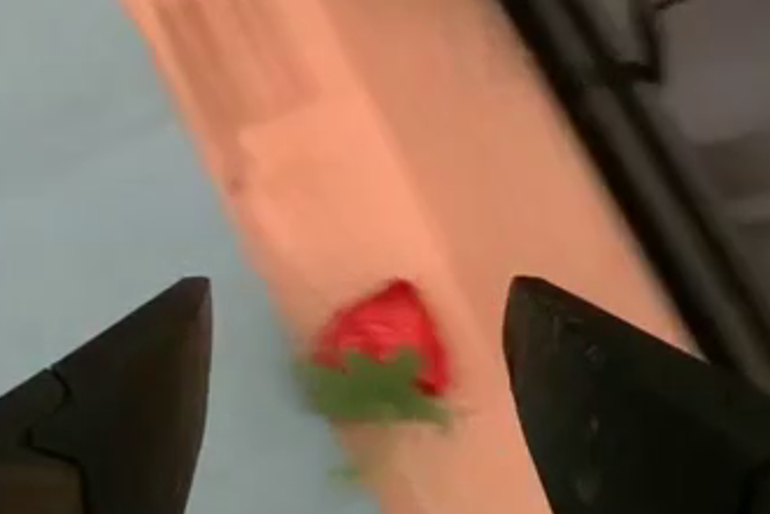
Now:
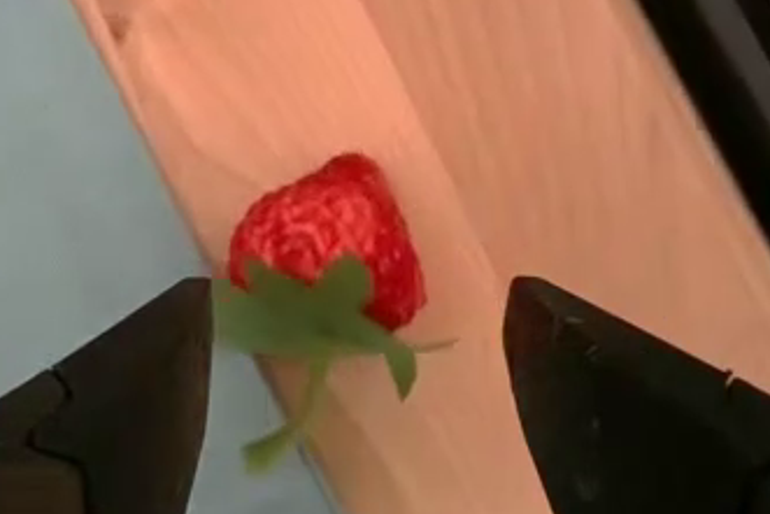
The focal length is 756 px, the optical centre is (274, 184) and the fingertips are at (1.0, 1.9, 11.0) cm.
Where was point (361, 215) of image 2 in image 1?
[410, 319]
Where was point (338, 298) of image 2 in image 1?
[395, 374]
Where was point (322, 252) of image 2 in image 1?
[383, 343]
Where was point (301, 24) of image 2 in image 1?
[363, 187]
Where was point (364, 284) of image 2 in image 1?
[414, 366]
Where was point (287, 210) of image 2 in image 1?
[357, 315]
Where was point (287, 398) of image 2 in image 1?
[352, 450]
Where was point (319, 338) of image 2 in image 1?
[381, 403]
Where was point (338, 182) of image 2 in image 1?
[393, 298]
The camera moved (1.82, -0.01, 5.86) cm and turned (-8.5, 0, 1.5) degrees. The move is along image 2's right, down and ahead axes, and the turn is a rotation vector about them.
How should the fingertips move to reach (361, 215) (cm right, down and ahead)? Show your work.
Same point in image 1: (410, 319)
Lens distortion: small
Corrected for the turn = (410, 319) rotated by (8.5, 0, -1.5) degrees = (410, 202)
Parallax in x = 410 - 361 = 49 px
Pixels from centre = 410 - 274 = 136 px
Depth = (focal length × move right - pixels from centre × move ahead) / parallax = (756 × 1.82 - 136 × 5.86) / 49 = (1375.92 - 796.96) / 49 = 578.96 / 49 = 11.8 cm
Right of the camera = (x - centre x) × depth / focal length = (361 - 274) × 11.8 / 756 = 1.4 cm
Down from the camera = (y - centre y) × depth / focal length = (215 - 184) × 11.8 / 756 = 0.5 cm
Offset = (right, down, depth) - fingertips = (1.4, 0.5, 11.8) - (1.0, 1.9, 11.0) = (0.4, -1.4, 0.8) cm
Would the fingertips close on that exact spot? maybe
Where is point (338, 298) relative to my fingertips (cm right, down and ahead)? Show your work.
Same point in image 1: (395, 374)
Lens distortion: small
Corrected for the turn = (395, 374) rotated by (8.5, 0, -1.5) degrees = (395, 255)
Parallax in x = 395 - 338 = 57 px
Pixels from centre = 395 - 274 = 121 px
Depth = (focal length × move right - pixels from centre × move ahead) / parallax = (756 × 1.82 - 121 × 5.86) / 57 = (1375.92 - 709.06) / 57 = 666.86 / 57 = 11.7 cm
Right of the camera = (x - centre x) × depth / focal length = (338 - 274) × 11.7 / 756 = 1.0 cm
Down from the camera = (y - centre y) × depth / focal length = (298 - 184) × 11.7 / 756 = 1.8 cm
Offset = (right, down, depth) - fingertips = (1.0, 1.8, 11.7) - (1.0, 1.9, 11.0) = (0.0, -0.1, 0.7) cm
Would the fingertips close on that exact spot? maybe
